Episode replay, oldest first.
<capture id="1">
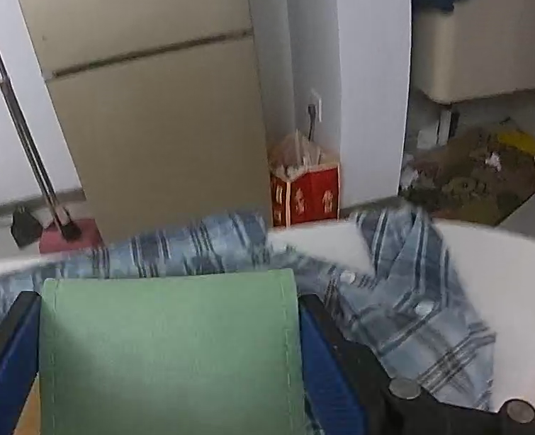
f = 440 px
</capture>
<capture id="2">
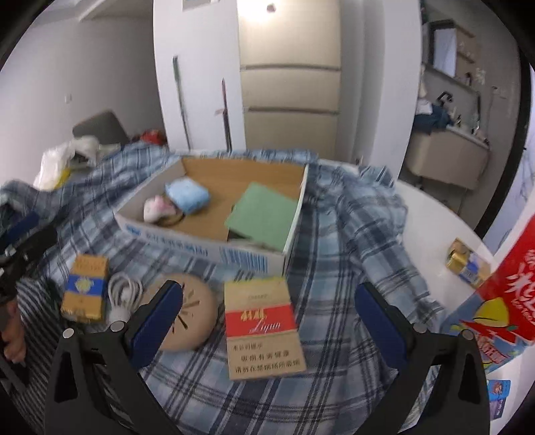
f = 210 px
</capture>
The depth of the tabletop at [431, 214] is 28.5 cm.
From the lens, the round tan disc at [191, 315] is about 15.7 cm away.
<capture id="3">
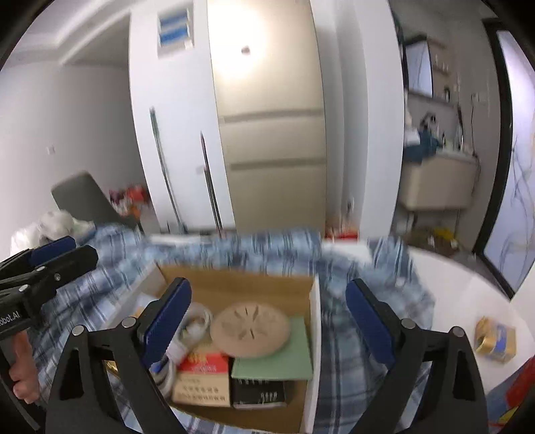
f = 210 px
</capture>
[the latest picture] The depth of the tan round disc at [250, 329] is 18.5 cm.
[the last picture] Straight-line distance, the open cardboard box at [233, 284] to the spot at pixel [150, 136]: 169.0 cm.
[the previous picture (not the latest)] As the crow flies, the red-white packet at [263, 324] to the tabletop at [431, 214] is 34.6 cm.
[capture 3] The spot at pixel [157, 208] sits 176.3 cm from the camera.
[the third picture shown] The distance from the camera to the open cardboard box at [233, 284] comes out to 26.9 cm.
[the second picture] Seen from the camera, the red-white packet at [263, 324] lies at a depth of 14.7 cm.
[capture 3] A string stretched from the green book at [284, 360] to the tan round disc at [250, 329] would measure 4.7 cm.
